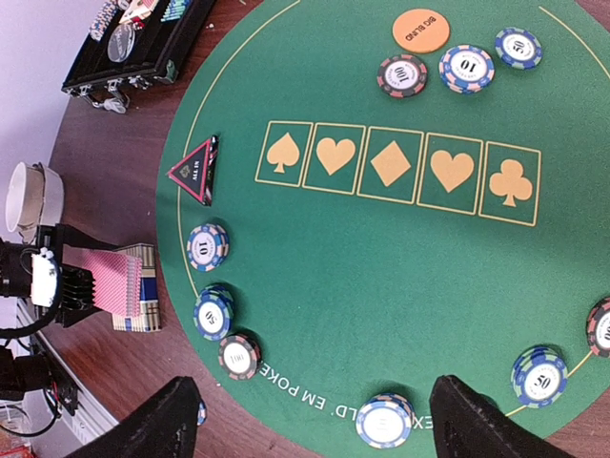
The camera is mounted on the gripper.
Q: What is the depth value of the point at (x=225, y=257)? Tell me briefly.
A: Estimated at 27.6 centimeters.
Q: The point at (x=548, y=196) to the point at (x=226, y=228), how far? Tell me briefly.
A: ~26.1 centimeters
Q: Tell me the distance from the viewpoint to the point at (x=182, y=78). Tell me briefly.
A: About 33.5 centimeters from the camera.
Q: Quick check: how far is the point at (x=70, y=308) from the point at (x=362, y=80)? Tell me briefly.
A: Roughly 31.3 centimeters.
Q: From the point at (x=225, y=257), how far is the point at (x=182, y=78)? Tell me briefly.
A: Roughly 22.3 centimeters.
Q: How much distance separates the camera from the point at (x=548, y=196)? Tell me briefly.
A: Depth: 18.4 centimeters.
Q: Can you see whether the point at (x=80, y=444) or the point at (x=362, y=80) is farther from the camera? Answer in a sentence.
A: The point at (x=80, y=444) is the more distant one.
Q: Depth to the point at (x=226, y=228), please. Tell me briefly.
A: 28.0 centimeters or so.
